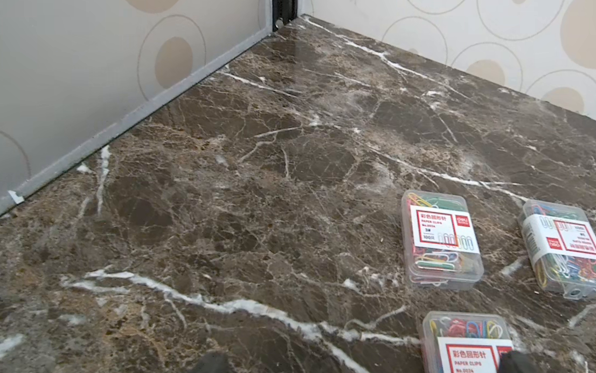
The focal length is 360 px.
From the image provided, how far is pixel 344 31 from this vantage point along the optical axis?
0.51 meters

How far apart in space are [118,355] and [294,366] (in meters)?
0.10

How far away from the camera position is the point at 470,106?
1.334 feet

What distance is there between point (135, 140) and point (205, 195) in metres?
0.09

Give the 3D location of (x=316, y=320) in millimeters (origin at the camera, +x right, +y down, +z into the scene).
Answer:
(14, 79, 235)

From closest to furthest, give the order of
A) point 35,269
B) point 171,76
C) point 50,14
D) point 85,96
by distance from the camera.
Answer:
point 35,269
point 50,14
point 85,96
point 171,76

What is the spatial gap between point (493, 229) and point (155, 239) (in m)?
0.26

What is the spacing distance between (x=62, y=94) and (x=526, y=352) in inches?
16.42

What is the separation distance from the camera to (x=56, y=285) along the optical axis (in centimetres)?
25.0

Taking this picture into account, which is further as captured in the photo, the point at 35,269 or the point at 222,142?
the point at 222,142

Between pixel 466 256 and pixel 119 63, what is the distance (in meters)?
0.36

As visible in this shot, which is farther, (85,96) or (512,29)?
(512,29)

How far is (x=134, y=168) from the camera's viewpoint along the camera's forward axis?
1.034ft

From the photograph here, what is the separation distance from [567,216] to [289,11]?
471mm

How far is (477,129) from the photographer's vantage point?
37.5 cm

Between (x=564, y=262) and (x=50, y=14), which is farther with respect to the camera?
(x=50, y=14)

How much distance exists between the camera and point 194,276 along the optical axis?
0.832 ft

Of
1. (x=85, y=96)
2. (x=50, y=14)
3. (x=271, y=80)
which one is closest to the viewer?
(x=50, y=14)

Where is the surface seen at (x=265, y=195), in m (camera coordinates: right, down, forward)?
(-0.023, 0.006, 0.302)

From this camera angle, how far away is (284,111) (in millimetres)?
377

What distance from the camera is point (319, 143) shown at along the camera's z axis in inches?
13.62

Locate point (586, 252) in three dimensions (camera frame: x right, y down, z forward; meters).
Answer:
(0.218, 0.047, 0.243)

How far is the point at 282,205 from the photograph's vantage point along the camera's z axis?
11.64 inches
